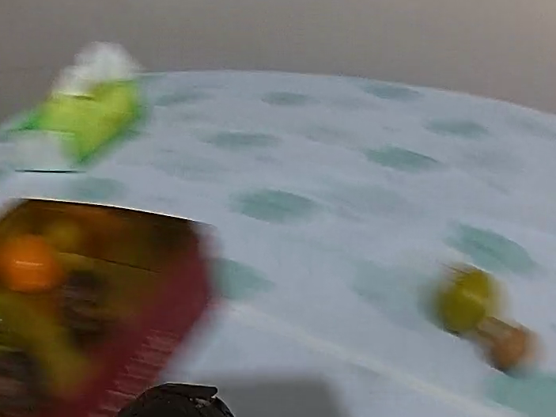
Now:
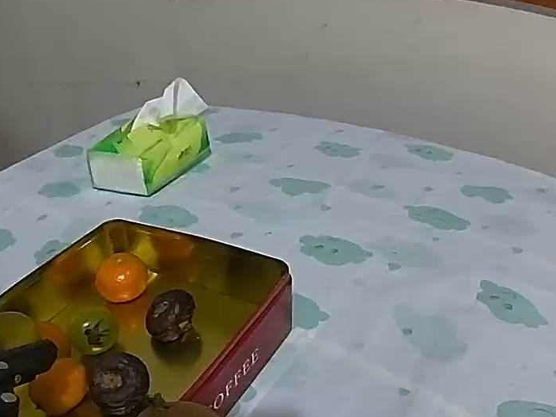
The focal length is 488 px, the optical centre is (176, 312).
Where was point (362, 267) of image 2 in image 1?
[311, 222]
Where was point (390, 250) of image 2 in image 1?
[345, 200]
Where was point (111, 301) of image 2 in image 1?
[18, 290]
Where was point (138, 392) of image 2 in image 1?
[37, 393]
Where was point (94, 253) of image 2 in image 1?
[5, 238]
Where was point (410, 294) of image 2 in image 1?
[370, 247]
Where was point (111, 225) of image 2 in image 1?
[24, 207]
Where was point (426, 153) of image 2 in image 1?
[387, 94]
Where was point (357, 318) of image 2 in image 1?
[304, 281]
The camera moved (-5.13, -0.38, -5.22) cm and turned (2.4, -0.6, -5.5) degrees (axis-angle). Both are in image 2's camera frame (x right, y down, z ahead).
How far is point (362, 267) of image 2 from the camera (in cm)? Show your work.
Match in image 1: (311, 222)
Lens distortion: too large to triangulate
Depth ≈ 38.9 cm
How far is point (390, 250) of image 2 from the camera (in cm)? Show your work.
Match in image 1: (345, 200)
Lens distortion: too large to triangulate
Depth ≈ 40.4 cm
